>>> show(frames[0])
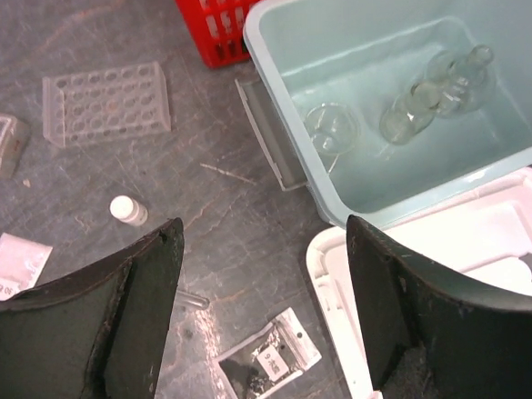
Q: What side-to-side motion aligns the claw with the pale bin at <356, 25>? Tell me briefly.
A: Estimate: 9.4 cm right.
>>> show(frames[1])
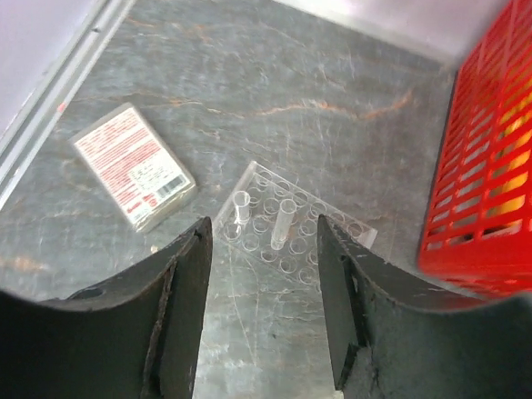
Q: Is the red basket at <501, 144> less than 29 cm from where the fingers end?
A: yep
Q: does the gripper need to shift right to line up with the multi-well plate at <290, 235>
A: yep
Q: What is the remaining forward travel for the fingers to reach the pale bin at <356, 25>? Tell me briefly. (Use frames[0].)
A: The pale bin at <356, 25>: 28.4 cm.
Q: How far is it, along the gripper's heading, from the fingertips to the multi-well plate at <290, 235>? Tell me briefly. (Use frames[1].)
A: About 10.2 cm.
